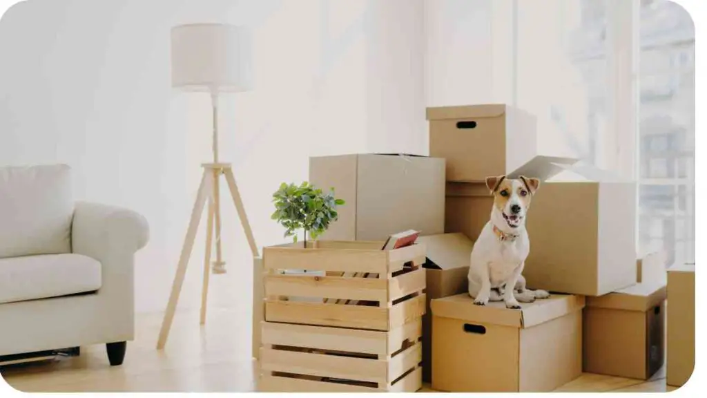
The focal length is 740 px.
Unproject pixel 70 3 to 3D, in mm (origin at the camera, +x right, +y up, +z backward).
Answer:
(-1387, 958, -3617)

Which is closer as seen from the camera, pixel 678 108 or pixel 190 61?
pixel 190 61

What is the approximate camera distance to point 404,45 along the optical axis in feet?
16.5

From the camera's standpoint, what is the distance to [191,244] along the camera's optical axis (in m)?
3.08

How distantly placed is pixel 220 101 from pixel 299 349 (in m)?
2.15

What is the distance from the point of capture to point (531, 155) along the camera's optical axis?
9.68 ft

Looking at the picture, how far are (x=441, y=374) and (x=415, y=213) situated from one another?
1.95ft

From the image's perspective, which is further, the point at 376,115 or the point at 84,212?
the point at 376,115

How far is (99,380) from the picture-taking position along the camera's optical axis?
2510 millimetres

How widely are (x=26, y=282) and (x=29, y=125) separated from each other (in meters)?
1.25

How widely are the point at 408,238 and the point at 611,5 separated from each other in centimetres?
243

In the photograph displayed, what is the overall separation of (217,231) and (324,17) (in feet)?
5.64

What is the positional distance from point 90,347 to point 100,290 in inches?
19.1

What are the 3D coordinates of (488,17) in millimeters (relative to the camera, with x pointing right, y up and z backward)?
(860, 1155, -4711)

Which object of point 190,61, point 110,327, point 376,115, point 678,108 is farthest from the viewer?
point 376,115

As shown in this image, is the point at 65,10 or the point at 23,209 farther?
the point at 65,10

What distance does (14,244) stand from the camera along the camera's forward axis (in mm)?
2795

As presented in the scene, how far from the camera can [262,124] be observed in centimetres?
425

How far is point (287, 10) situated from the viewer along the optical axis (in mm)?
4387

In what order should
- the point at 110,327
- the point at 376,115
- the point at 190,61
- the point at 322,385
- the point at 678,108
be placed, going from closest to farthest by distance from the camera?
the point at 322,385, the point at 110,327, the point at 190,61, the point at 678,108, the point at 376,115

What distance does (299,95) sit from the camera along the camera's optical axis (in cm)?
443

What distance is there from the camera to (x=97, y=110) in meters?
3.70

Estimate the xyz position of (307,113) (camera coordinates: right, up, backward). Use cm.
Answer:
(-28, 52, -446)
